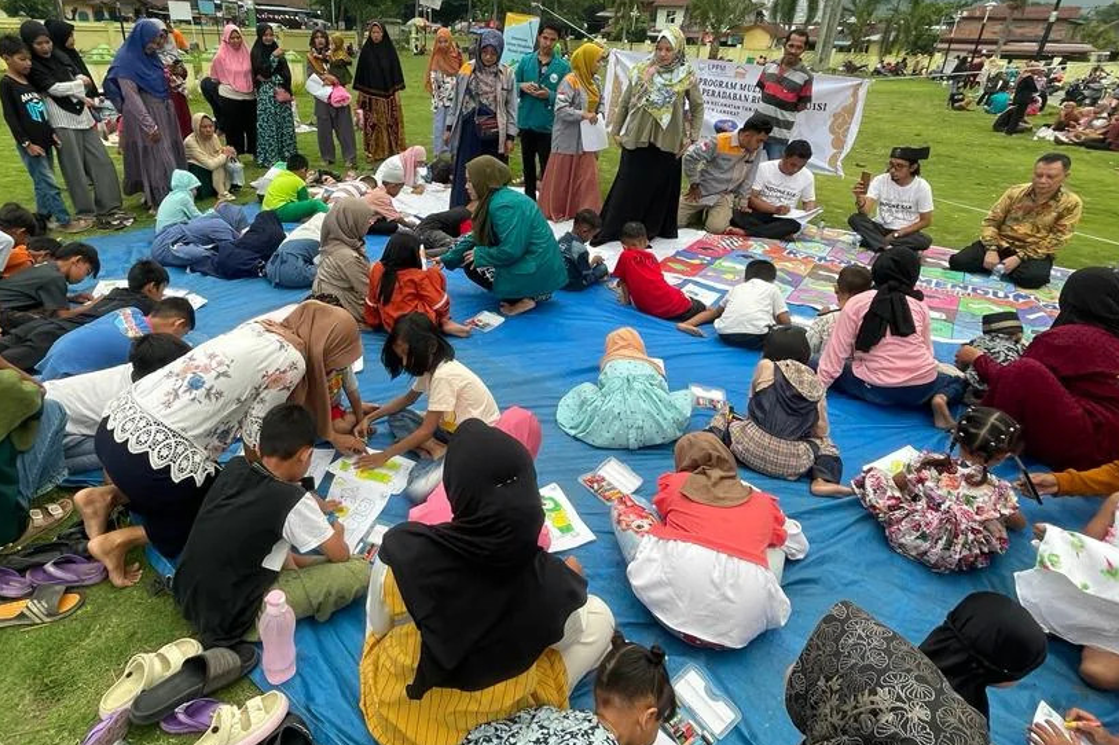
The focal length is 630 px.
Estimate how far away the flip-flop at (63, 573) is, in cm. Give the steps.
Endpoints: (29, 572), (107, 573)
Actual size ~ 35.0 cm
Apparent size = sqrt((107 - 29)**2 + (573 - 572)**2) = 78 px
Distance = focal length * actual size / apparent size = 630 * 35.0 / 78 = 282.7 cm
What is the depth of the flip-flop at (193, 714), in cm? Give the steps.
Endpoints: (160, 722), (212, 719)
Actual size ~ 18.5 cm
Apparent size = sqrt((212 - 160)**2 + (722 - 719)**2) = 52 px
Distance = focal length * actual size / apparent size = 630 * 18.5 / 52 = 224.1 cm
